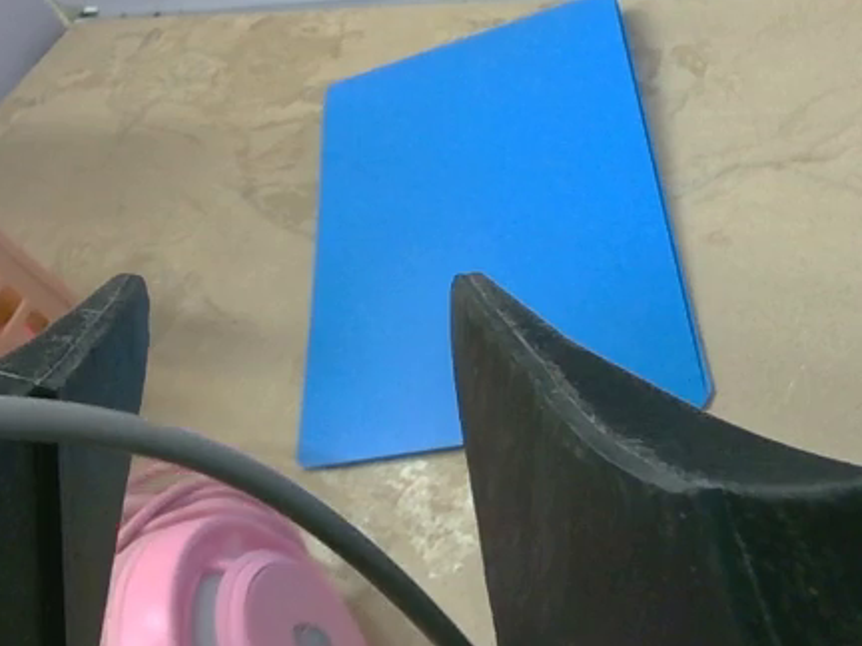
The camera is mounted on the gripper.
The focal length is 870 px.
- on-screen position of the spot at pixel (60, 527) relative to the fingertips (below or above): below
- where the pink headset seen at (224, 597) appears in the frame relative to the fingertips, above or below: below
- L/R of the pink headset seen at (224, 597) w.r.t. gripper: left
